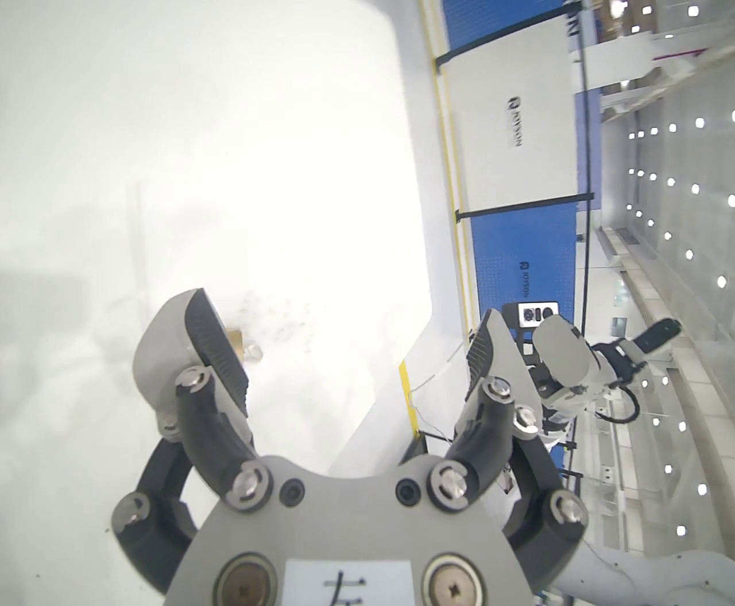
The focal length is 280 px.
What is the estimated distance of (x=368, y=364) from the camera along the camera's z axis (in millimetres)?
445

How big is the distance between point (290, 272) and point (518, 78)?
2.951 meters

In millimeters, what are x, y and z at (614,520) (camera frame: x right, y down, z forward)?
(3552, 3018, 3383)

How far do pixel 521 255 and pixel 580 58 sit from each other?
64.08 inches

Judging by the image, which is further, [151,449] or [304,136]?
[304,136]

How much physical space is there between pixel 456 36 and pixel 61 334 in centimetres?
329.6

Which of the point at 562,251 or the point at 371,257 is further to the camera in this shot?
the point at 562,251

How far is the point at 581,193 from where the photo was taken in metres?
2.238

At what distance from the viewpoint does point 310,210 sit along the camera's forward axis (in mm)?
317

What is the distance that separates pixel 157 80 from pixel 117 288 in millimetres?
153

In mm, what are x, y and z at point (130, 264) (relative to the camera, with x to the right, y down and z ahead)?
(-156, -26, 181)

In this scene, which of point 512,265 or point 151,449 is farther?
point 512,265

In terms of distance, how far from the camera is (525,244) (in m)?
2.654

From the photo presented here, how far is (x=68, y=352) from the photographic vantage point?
6.16 inches

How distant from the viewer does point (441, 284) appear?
263.2 cm

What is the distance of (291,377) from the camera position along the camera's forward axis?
0.305 meters

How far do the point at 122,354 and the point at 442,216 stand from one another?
2.790 metres

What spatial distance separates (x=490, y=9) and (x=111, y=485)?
10.998 ft

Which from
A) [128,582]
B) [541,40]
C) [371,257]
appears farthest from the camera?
[541,40]

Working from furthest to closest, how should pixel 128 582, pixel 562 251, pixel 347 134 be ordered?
1. pixel 562 251
2. pixel 347 134
3. pixel 128 582

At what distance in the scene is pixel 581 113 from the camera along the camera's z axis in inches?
79.41

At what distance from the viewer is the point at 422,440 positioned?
2.215 metres

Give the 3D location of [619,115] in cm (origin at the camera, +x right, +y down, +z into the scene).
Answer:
(461.1, -330.5, 437.4)
